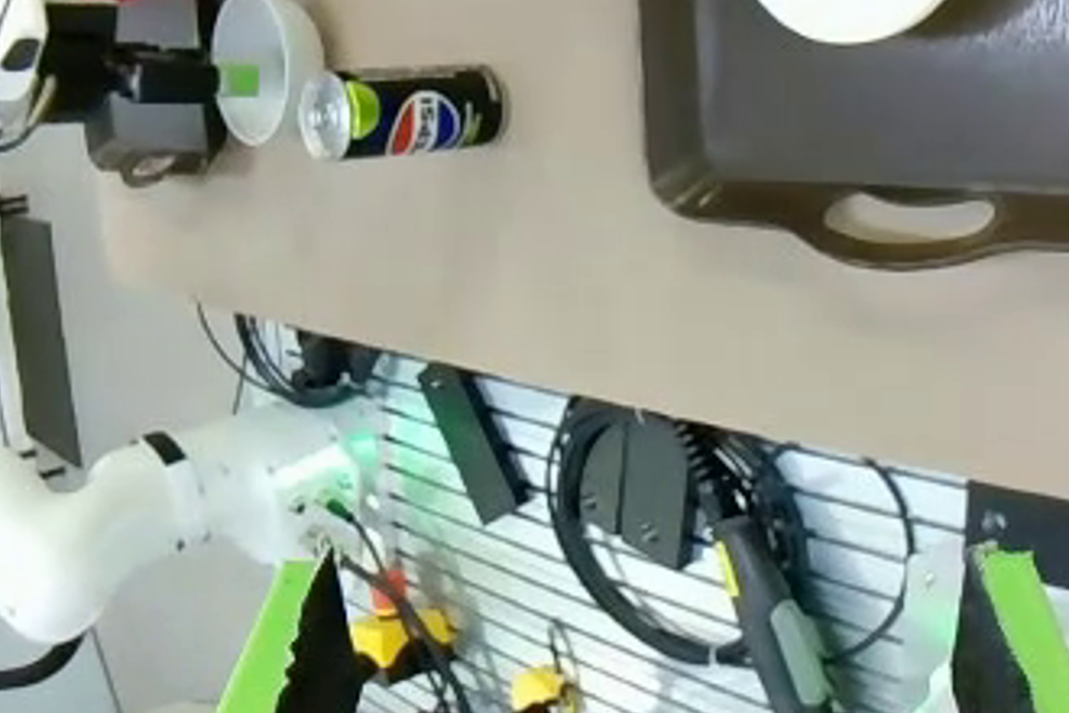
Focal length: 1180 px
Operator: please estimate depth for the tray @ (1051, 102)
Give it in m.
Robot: I'd estimate 0.468 meters.
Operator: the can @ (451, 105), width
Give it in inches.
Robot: Probably around 1.8 inches.
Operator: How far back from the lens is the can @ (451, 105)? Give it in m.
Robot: Estimated at 0.664 meters.
